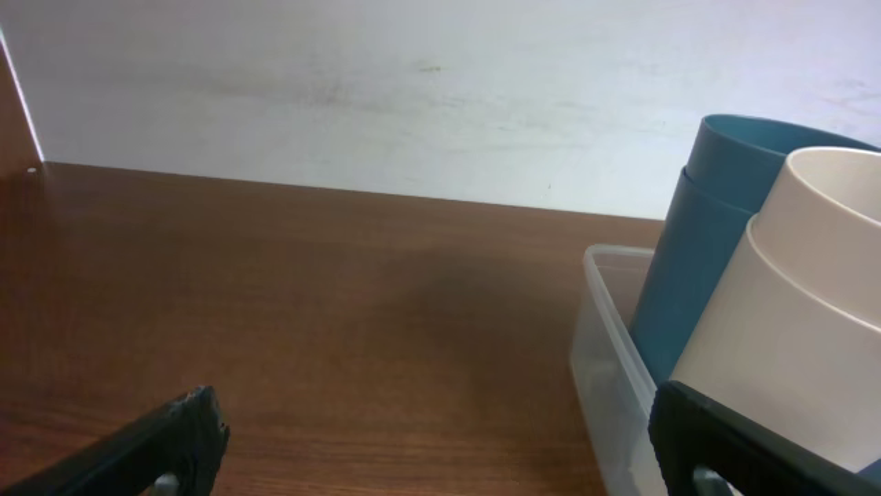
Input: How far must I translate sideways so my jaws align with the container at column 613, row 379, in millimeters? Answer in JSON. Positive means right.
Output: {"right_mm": 102}
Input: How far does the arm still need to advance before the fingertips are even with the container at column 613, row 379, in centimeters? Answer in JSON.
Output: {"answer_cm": 13.3}
